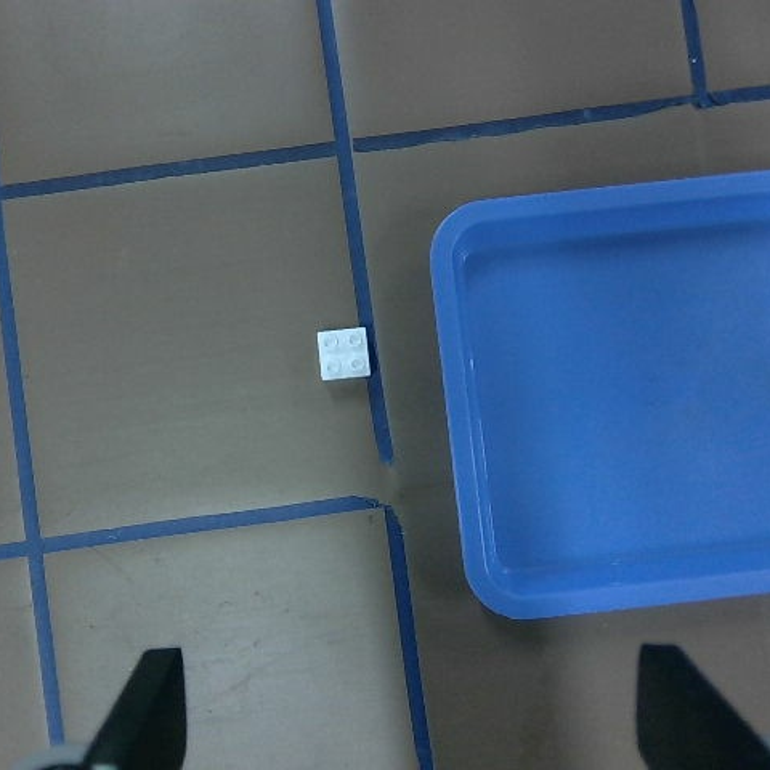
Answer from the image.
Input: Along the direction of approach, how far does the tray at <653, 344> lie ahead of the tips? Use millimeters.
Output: Something like 346 mm.
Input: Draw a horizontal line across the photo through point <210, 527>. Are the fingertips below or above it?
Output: In the photo, the fingertips are below point <210, 527>.
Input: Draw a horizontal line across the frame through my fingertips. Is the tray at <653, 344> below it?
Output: No.
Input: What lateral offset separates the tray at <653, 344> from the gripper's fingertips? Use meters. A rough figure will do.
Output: Roughly 0.19 m right for the tray at <653, 344>.
